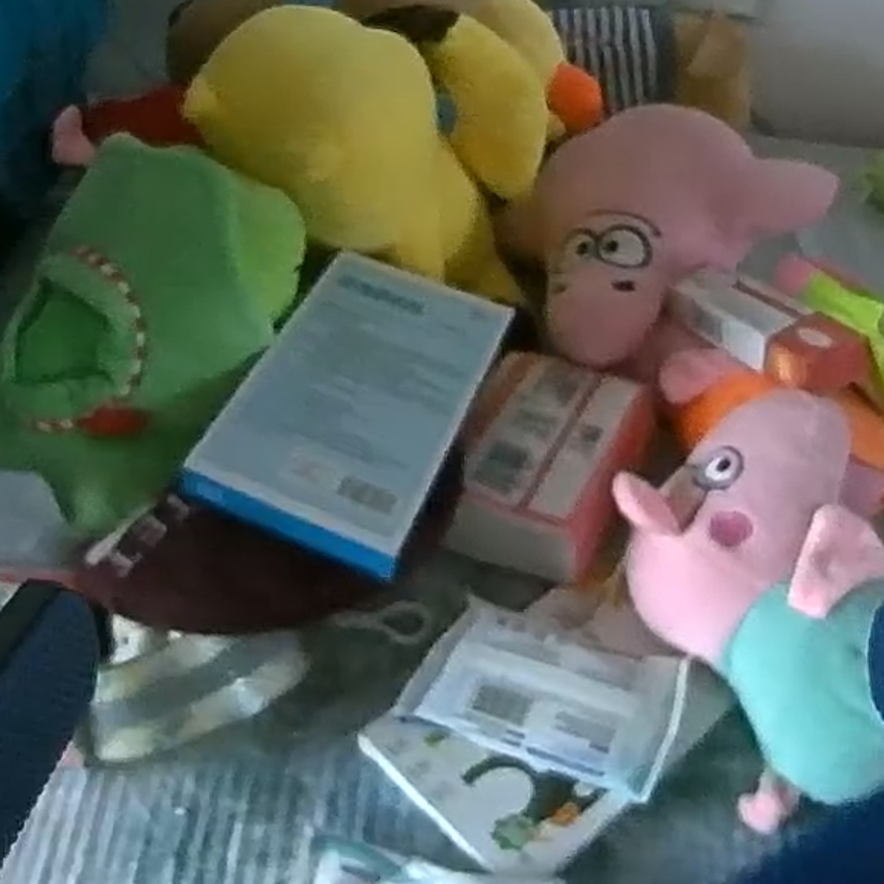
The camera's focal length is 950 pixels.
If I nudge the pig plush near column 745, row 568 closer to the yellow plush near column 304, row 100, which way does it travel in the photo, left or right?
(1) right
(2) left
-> (2) left
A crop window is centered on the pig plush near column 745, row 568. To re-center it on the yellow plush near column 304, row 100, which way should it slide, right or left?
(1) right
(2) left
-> (2) left
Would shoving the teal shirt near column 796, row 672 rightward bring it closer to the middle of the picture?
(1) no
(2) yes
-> (1) no
